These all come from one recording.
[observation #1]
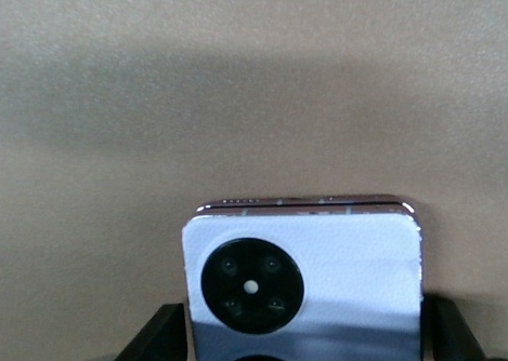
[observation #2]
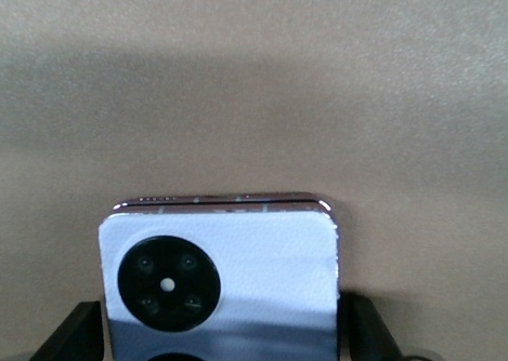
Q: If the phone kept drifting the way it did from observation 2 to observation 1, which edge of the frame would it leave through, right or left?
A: right
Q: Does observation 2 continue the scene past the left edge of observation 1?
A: no
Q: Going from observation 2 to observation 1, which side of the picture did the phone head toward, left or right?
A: right
